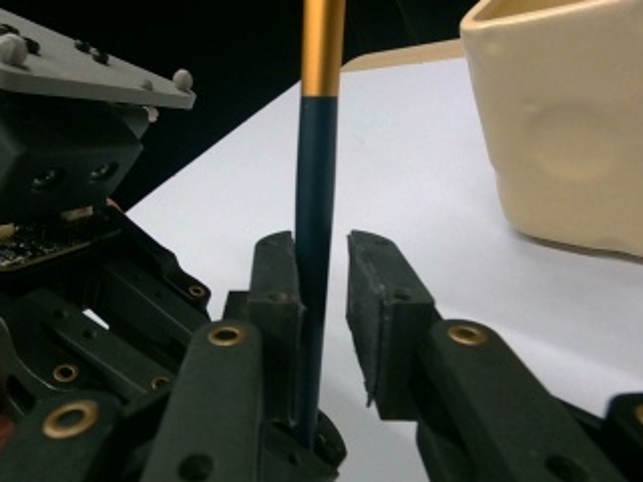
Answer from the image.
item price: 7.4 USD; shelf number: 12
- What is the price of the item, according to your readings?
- The item's price is 7.4 USD.
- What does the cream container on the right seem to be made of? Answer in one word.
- Ceramic
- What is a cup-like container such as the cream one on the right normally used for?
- It is normally used for holding things, such as drinks or small items.
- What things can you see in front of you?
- I can see my black gripper, a thin dark blue and gold stick, a cream container and a white surface.
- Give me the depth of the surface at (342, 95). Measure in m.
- 0.501 metres
